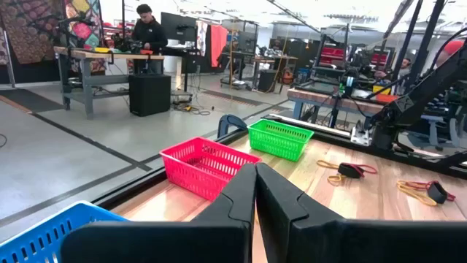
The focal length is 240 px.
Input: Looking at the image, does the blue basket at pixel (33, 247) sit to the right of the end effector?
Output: no
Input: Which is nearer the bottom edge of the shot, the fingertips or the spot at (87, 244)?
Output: the spot at (87, 244)
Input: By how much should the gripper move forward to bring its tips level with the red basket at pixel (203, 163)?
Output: 0.341 m
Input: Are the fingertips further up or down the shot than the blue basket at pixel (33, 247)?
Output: up
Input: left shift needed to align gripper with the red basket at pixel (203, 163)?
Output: yes
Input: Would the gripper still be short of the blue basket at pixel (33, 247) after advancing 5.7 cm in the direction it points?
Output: yes
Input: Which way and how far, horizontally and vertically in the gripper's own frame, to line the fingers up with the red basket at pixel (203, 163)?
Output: left by 0.077 m and down by 0.169 m
